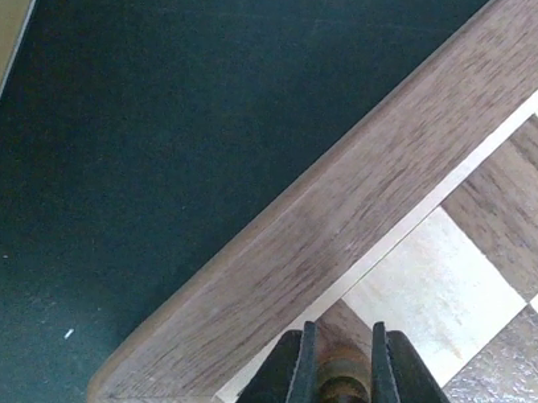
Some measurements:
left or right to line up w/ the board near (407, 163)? Right.
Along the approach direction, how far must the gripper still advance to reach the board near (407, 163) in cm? 3.1 cm.
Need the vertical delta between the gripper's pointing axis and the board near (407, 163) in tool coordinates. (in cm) Up by 2.6 cm.
